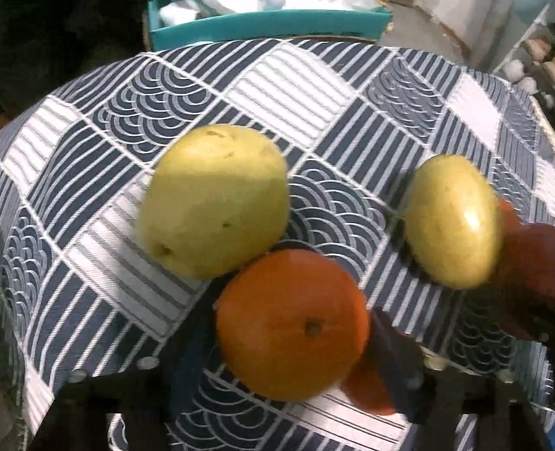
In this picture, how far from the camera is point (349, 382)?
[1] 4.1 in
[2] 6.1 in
1
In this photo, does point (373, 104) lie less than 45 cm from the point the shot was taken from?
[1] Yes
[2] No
1
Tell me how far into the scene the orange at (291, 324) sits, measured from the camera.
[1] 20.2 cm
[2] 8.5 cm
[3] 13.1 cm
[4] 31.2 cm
2
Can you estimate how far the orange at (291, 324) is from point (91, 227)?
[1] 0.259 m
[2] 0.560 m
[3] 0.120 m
3
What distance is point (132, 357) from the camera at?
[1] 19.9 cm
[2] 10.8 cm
2
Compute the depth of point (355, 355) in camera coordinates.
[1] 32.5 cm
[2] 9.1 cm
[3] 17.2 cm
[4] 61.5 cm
2
